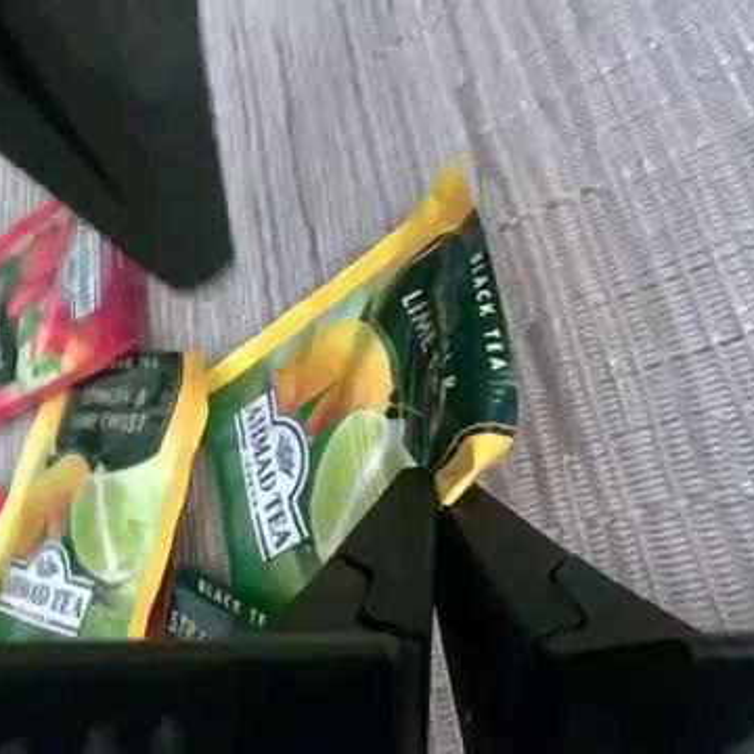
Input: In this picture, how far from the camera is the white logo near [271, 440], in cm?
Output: 14.0 cm
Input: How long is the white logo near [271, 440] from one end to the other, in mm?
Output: 32 mm
